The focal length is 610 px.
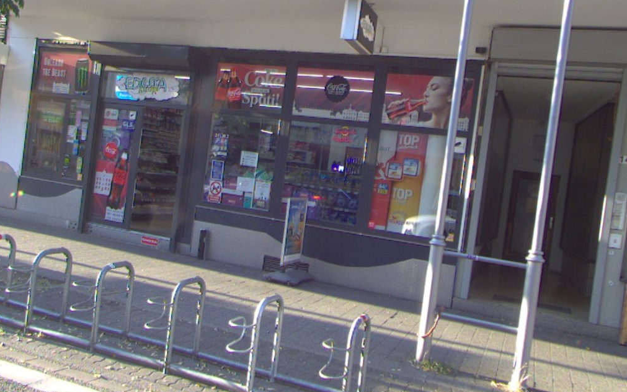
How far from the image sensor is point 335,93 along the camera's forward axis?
890 cm

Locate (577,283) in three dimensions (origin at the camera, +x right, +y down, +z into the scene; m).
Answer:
(4.70, 1.50, 11.22)

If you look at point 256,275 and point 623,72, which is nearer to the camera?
point 623,72

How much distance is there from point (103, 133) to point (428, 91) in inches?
221

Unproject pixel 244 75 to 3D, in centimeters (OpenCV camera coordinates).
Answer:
(-110, -182, 953)

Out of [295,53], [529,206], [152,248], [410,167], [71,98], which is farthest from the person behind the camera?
[529,206]

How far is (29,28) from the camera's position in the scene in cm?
1107

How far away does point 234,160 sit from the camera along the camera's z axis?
1127cm

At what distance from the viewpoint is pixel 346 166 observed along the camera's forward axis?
14055mm

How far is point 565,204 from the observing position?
13080 mm

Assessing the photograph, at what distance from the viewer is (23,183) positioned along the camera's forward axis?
1108 cm

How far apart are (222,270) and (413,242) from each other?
2.81 metres

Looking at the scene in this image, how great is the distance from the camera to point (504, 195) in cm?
1346

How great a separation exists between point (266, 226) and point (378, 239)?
1.75 m

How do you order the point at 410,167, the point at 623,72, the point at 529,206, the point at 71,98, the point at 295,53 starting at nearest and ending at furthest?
the point at 623,72
the point at 410,167
the point at 295,53
the point at 71,98
the point at 529,206

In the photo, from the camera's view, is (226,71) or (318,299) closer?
(318,299)

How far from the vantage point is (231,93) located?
961cm

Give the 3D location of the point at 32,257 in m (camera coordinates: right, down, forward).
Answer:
(-3.75, 0.79, 7.98)

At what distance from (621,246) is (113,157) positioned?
784 centimetres

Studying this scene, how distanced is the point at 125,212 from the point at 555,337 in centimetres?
683

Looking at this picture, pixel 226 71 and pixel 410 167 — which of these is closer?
pixel 410 167

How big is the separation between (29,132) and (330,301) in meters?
6.69

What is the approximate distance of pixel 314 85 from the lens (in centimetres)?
912
